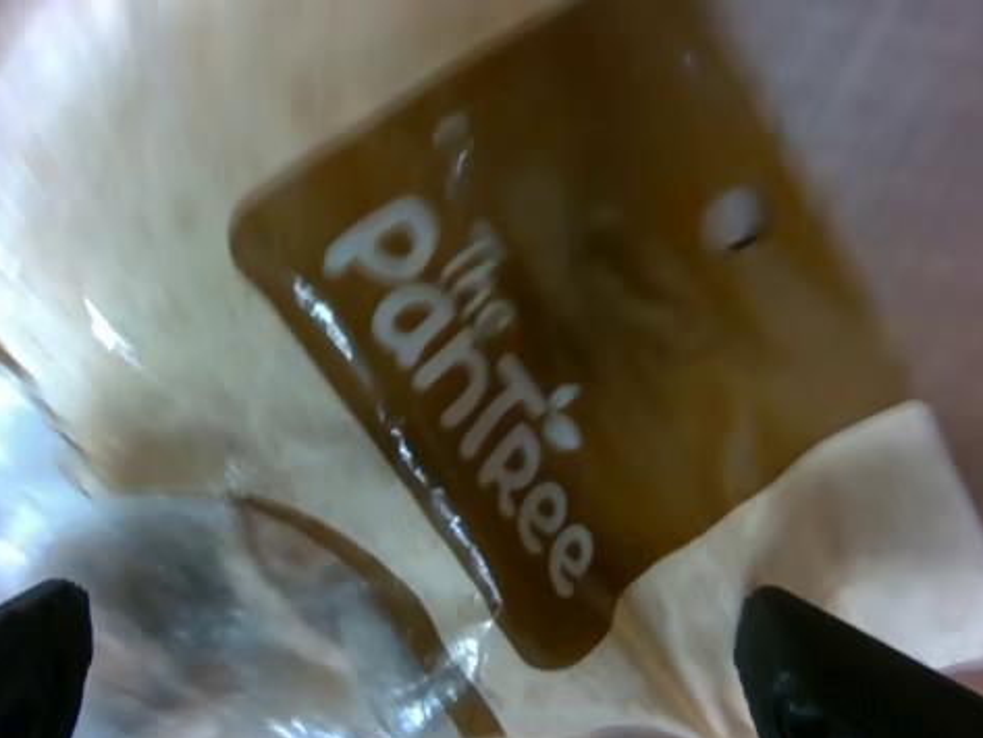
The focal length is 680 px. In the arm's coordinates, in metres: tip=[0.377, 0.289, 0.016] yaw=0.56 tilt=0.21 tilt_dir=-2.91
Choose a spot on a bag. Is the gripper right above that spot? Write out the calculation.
Bag: pixel (381, 416)
Going straight down, the gripper lands at: (436, 554)
Offset right in the image ≈ -0.009 m
Offset up in the image ≈ 0.023 m
Image right, in the arm's axes = (cos(yaw), sin(yaw)) = (cos(0.56), sin(0.56)) = (0.847, 0.531)
Image up, in the arm's axes = (-sin(yaw), cos(yaw)) = (-0.531, 0.847)
Move = offset right × image right + offset up × image up = -0.009 × (0.847, 0.531) + 0.023 × (-0.531, 0.847) = (-0.020, 0.015) m
Goal = tip + move = (0.377, 0.289) + (-0.020, 0.015) = (0.357, 0.304) m
Length of the move = √((-0.020)² + 0.015²) = 0.025 m
Lined up (within 0.02 m)? 0.025 ≥ 0.02, so no
